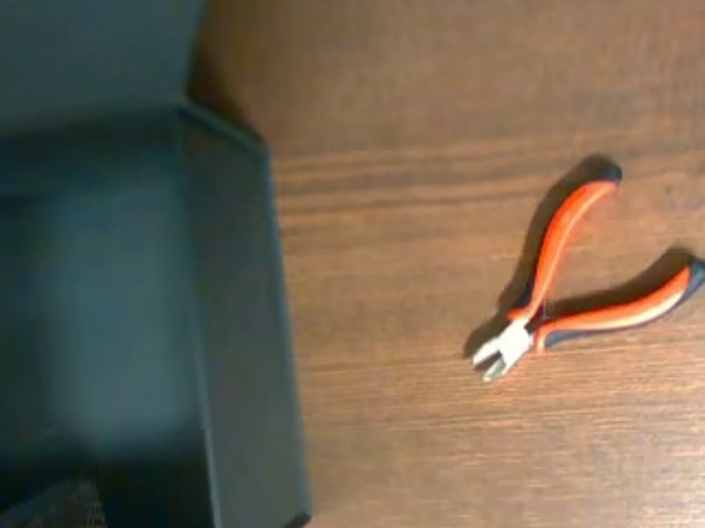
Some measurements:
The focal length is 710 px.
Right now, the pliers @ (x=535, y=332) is 22.7 cm from the gripper tips.
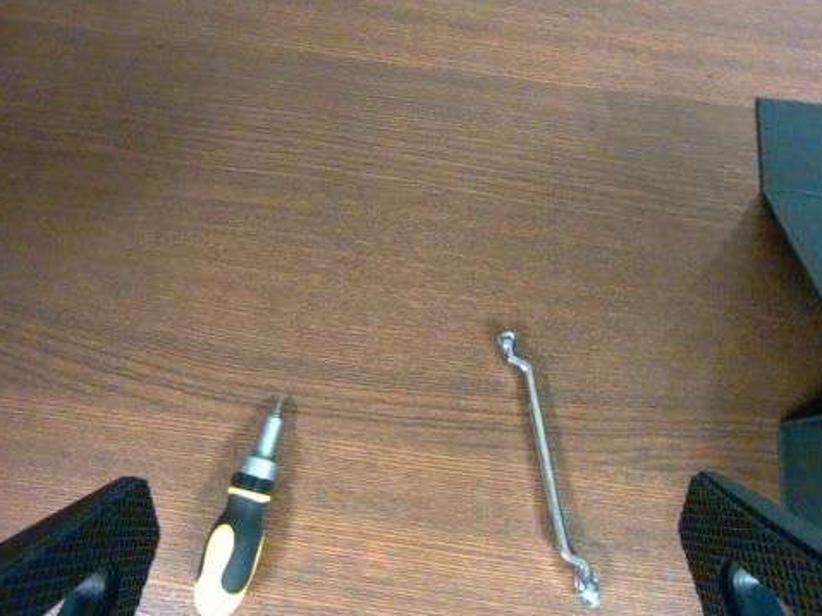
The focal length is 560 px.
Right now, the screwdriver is 24.7 cm from the gripper tips.
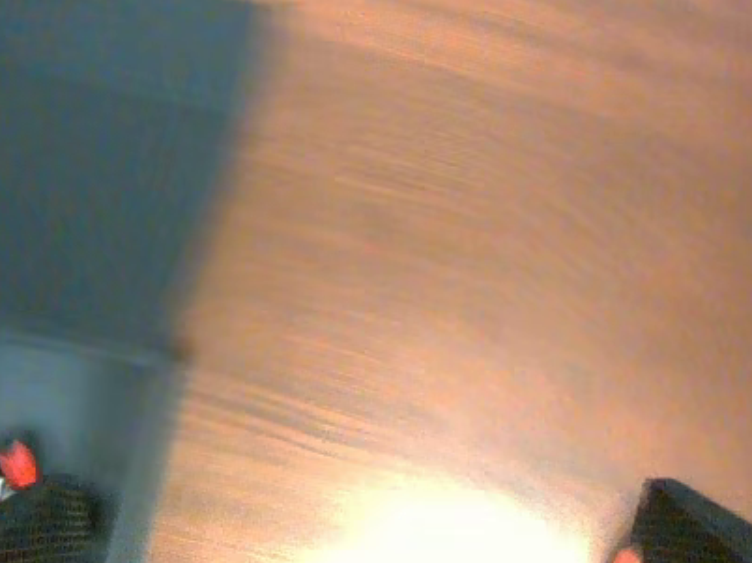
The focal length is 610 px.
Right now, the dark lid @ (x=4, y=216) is 32.2 cm from the gripper tips.
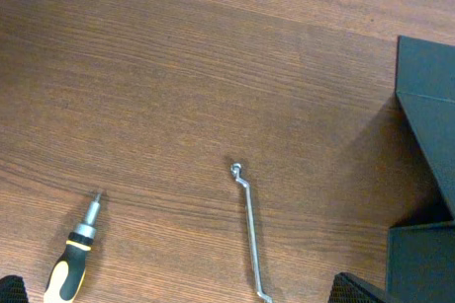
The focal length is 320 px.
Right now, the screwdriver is 23.2 cm from the gripper tips.
